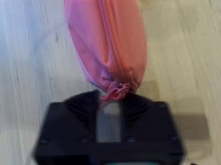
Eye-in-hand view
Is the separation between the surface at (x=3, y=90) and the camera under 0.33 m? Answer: Yep.
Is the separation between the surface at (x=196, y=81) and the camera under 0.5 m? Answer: Yep.
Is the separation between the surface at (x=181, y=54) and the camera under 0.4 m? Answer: Yep.
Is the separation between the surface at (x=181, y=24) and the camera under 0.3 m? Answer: Yep.
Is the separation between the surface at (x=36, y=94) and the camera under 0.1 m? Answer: Nope.
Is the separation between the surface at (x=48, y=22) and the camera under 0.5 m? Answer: Yep.
